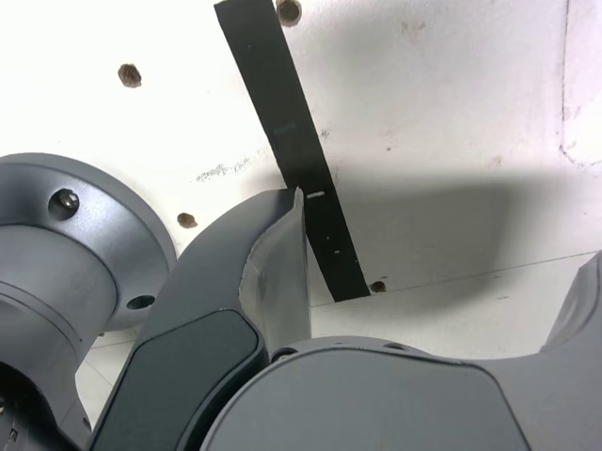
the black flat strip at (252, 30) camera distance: 13cm
